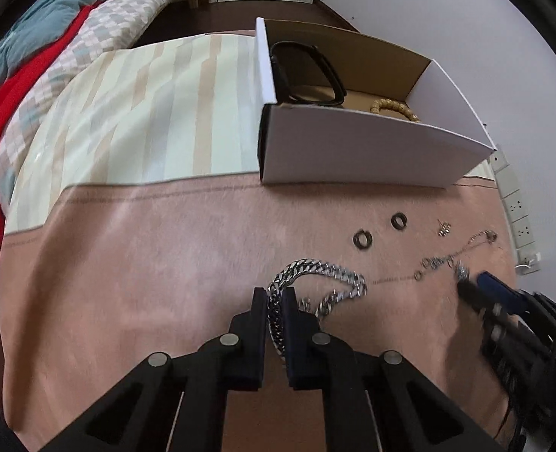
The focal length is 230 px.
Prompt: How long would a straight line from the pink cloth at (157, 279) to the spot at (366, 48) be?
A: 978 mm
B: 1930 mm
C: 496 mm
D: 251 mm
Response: D

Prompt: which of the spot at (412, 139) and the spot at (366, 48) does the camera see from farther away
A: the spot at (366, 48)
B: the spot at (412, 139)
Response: A

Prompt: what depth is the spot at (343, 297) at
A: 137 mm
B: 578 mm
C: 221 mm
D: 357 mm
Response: A

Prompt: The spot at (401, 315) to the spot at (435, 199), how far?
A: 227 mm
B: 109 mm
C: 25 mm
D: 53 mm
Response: B

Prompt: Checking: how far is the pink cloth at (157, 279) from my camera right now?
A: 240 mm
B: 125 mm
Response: B

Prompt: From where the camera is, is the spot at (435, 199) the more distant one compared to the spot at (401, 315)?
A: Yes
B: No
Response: A

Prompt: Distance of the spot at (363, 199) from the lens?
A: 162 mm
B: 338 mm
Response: A

